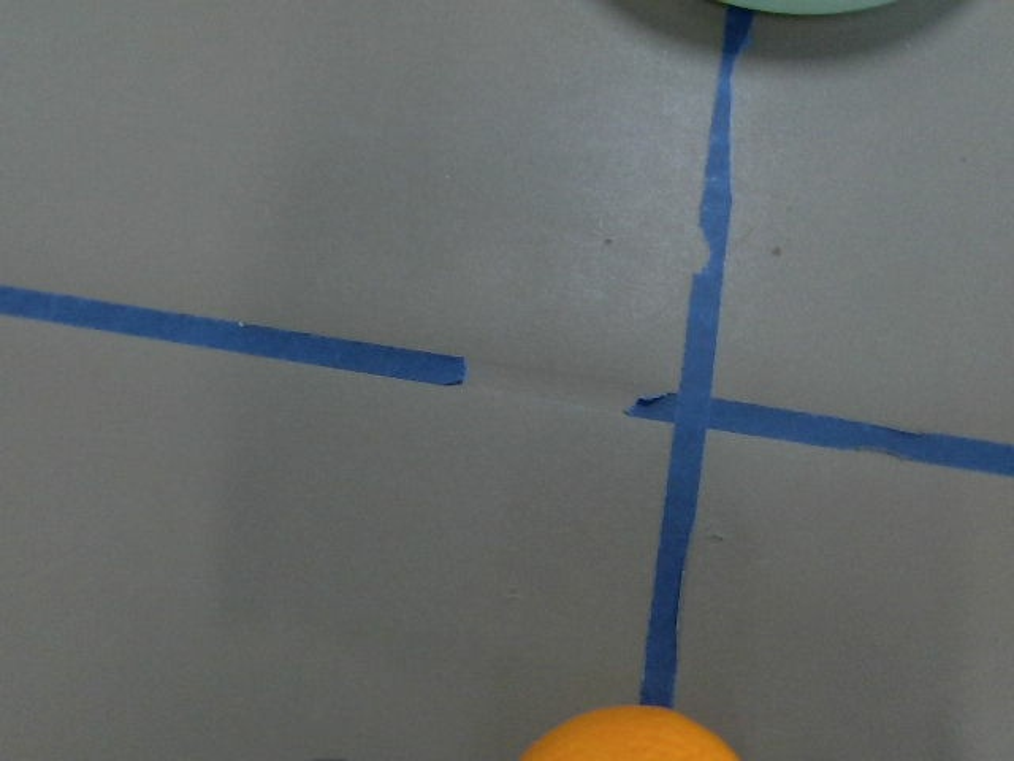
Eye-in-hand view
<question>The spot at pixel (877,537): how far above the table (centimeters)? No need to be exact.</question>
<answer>0</answer>
